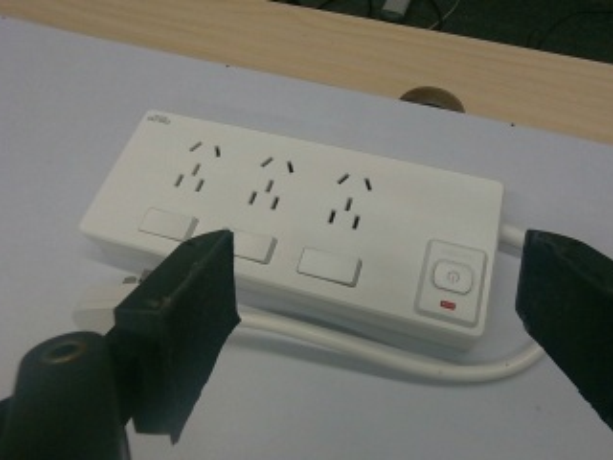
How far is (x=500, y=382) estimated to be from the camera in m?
0.192

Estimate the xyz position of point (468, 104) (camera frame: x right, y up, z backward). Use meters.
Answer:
(0.117, 0.091, -0.291)

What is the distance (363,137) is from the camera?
26.3 centimetres

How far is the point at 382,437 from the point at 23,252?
22.6 cm

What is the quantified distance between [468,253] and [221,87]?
20.4cm

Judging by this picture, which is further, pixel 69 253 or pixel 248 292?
pixel 69 253

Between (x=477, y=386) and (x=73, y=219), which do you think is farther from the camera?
(x=73, y=219)

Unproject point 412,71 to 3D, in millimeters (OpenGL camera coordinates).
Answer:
(81, 120, -311)

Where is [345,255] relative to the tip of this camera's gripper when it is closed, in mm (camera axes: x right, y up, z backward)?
(2, -6, -90)

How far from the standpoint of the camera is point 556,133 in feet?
0.893

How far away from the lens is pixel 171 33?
358mm

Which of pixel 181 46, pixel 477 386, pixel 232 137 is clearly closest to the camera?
pixel 477 386

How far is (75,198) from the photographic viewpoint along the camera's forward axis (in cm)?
26.8

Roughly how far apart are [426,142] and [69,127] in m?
0.240

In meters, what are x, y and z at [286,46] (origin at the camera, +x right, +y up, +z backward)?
(-0.016, 0.148, -0.337)

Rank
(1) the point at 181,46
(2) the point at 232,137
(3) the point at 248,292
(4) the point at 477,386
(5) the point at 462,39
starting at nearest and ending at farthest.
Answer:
(4) the point at 477,386 < (3) the point at 248,292 < (2) the point at 232,137 < (5) the point at 462,39 < (1) the point at 181,46

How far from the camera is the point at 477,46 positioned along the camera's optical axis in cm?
31.4

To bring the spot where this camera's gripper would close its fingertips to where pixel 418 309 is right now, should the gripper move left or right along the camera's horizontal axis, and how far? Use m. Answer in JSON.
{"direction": "right", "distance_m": 0.033}

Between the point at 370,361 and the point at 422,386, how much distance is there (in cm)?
2.7

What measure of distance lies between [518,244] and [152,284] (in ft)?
0.634

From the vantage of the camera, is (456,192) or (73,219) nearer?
(456,192)

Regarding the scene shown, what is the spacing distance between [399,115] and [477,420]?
182 mm

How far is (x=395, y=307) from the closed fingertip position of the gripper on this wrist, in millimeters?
86

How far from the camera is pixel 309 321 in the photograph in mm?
215

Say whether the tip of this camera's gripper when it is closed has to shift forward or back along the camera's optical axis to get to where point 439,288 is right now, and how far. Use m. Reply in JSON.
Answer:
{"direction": "forward", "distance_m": 0.077}

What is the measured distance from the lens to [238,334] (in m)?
0.218

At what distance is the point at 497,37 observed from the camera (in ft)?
3.609
